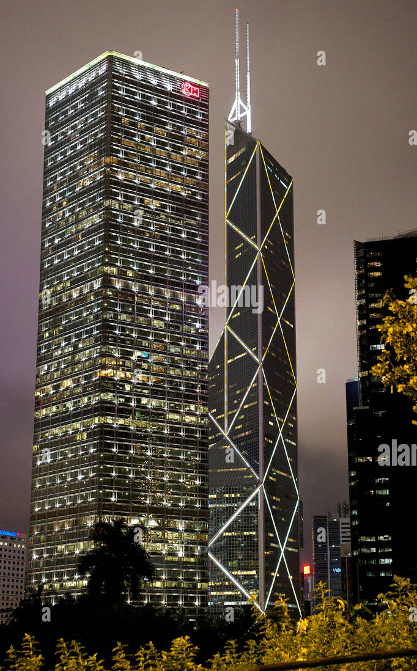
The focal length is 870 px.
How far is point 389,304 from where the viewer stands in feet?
58.1

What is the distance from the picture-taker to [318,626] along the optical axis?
17470 millimetres

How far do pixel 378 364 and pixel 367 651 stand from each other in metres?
5.46

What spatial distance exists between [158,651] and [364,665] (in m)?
60.5

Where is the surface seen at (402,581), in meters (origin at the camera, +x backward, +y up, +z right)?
(-17.68, -5.02, 3.94)

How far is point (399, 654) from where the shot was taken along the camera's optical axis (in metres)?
9.17

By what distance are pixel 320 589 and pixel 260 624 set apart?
17.2 feet

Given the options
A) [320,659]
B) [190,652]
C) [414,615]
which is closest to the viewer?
[320,659]

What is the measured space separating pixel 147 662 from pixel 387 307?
11823mm

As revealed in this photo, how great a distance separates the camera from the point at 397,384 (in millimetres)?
17577

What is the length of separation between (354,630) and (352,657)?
895 cm

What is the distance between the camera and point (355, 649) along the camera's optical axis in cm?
1614

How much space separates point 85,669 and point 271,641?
6693 mm

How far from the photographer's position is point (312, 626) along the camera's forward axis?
57.9 feet

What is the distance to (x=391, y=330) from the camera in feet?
56.9

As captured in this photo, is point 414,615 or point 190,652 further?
point 190,652

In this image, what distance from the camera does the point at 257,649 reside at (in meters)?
24.7

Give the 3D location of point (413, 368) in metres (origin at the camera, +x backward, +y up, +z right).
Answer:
(-17.02, -0.66, 4.04)

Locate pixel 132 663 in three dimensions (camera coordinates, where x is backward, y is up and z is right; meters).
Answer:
(-72.37, -27.12, -6.24)

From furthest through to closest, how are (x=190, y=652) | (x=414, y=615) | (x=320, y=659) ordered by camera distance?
(x=190, y=652), (x=414, y=615), (x=320, y=659)

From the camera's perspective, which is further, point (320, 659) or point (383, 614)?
point (383, 614)

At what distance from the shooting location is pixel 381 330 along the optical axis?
1692 cm
